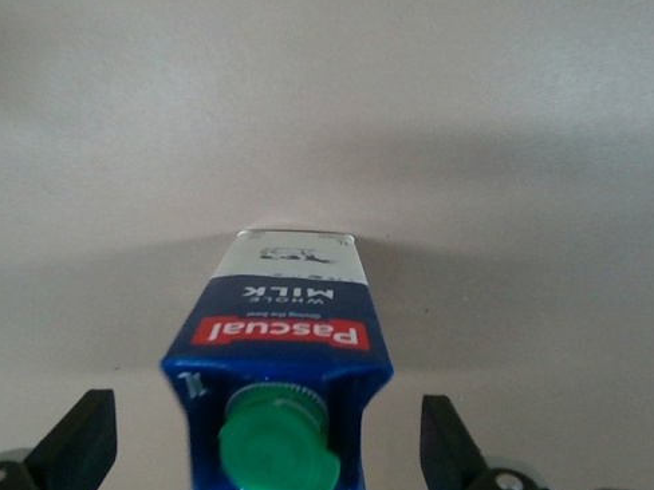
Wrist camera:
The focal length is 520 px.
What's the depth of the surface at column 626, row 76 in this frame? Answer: 322 mm
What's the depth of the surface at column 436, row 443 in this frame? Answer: 138 mm
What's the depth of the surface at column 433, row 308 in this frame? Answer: 350 mm
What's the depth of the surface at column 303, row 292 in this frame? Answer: 212 mm
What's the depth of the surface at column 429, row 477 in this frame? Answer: 145 mm
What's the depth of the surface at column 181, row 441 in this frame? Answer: 365 mm
